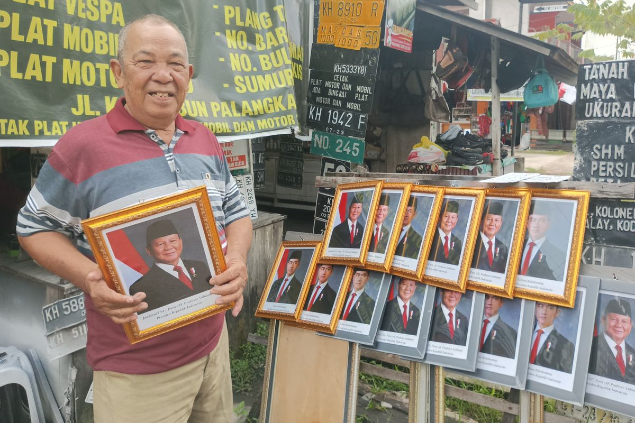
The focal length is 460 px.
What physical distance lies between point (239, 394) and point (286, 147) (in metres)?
4.75

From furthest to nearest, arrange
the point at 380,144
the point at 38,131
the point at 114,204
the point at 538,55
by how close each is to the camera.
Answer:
the point at 380,144 > the point at 538,55 > the point at 38,131 > the point at 114,204

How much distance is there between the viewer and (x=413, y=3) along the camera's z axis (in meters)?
5.05

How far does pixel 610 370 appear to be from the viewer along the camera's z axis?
1864 millimetres

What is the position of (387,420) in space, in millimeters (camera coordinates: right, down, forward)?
(489, 1472, 3264)

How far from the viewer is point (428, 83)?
7.51 metres

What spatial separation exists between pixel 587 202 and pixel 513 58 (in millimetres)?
5369

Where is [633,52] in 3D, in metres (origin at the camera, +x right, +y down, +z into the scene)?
(9.48, -4.79, 13.95)

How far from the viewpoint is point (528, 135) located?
19.8m

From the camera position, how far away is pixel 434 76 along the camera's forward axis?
295 inches

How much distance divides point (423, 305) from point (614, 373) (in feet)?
2.64

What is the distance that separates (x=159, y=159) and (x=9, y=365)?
6.34ft

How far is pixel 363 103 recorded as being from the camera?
14.7 feet

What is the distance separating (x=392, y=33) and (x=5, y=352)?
4.28 meters

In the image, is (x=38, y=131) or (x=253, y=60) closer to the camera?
(x=38, y=131)

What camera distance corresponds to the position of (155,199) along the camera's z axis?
1.55 metres

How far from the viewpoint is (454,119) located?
13453 millimetres

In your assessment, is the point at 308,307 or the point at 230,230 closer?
the point at 230,230

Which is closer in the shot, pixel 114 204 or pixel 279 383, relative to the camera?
pixel 114 204

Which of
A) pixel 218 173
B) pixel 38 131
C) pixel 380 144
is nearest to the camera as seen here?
pixel 218 173

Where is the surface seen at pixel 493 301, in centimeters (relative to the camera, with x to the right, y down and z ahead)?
(81, 41, 212)

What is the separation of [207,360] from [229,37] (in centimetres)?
247

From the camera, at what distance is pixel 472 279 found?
7.05ft
